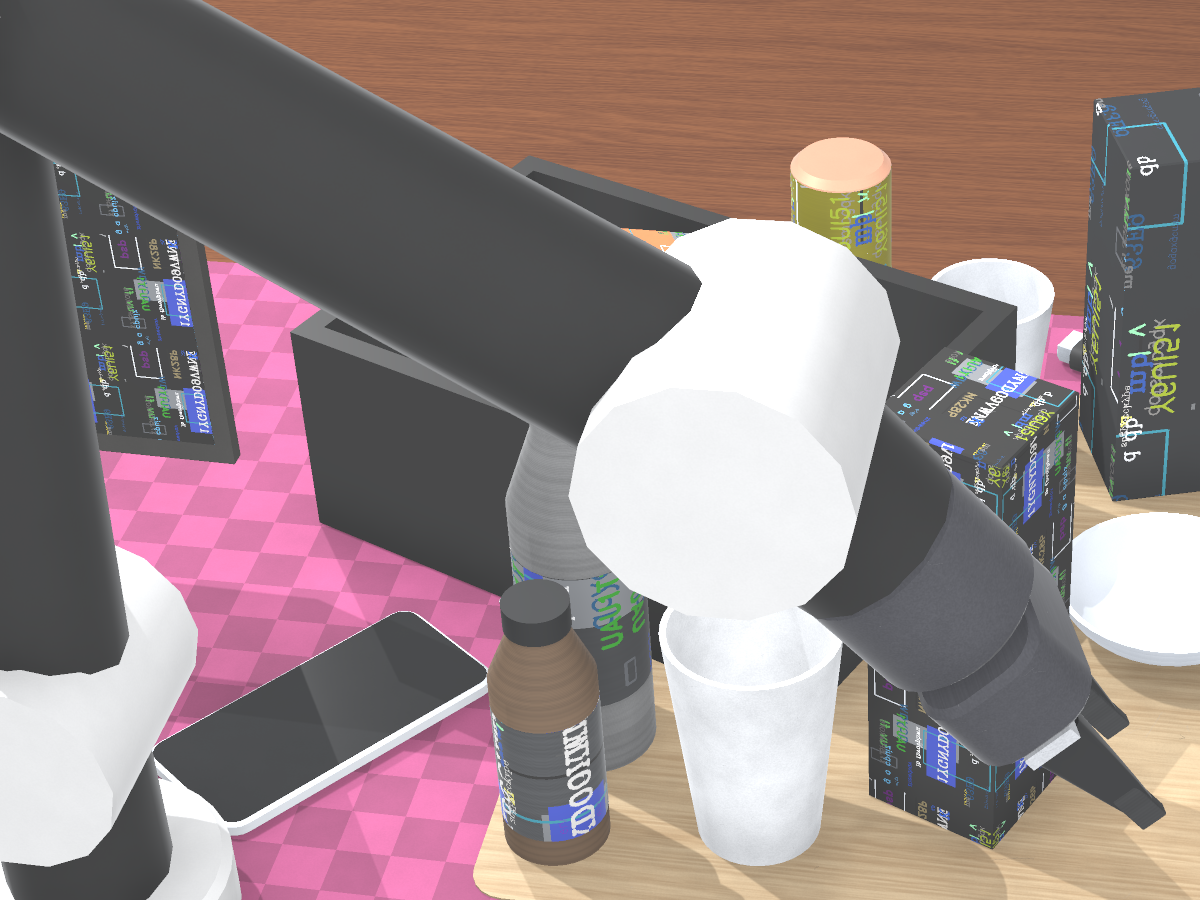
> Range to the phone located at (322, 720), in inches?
52.0 inches
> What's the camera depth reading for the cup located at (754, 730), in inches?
46.2 inches
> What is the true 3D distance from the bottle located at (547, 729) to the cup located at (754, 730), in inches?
3.5 inches
